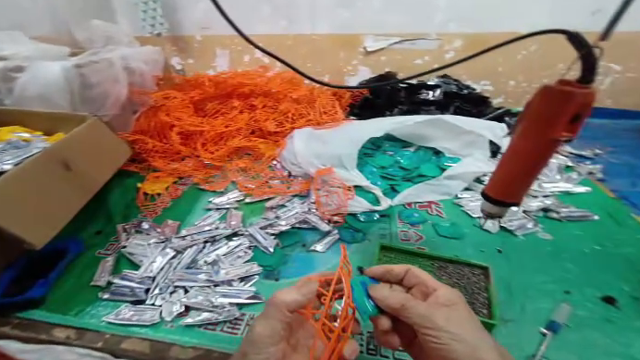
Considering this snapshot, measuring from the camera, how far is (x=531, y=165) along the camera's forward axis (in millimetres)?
313

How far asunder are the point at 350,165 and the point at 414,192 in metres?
0.134

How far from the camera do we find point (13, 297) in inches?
15.07

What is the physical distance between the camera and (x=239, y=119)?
694 millimetres

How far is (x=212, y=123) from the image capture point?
66.6cm

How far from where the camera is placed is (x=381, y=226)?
1.629ft

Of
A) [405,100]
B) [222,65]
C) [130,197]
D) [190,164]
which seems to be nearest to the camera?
[130,197]

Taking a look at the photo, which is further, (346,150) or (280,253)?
(346,150)

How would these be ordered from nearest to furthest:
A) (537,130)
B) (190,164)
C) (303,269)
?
1. (537,130)
2. (303,269)
3. (190,164)

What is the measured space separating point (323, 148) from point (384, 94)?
1.217 ft

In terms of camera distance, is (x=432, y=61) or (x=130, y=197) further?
(x=432, y=61)

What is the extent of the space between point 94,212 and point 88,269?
6.45 inches

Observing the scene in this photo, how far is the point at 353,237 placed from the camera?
0.472 meters

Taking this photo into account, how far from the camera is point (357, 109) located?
0.732 meters

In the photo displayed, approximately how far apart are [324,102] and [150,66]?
465 millimetres

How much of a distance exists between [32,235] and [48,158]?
0.453 feet

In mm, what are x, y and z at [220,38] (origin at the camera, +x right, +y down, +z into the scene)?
(-320, -602, 861)

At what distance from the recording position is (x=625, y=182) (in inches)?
23.67

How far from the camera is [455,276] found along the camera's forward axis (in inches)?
15.62

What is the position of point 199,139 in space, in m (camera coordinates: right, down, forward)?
(-0.276, -0.123, 0.654)

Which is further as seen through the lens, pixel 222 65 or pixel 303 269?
pixel 222 65

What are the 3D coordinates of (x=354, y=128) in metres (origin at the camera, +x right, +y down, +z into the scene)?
(0.069, -0.137, 0.576)

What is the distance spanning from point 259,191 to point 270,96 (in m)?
0.361
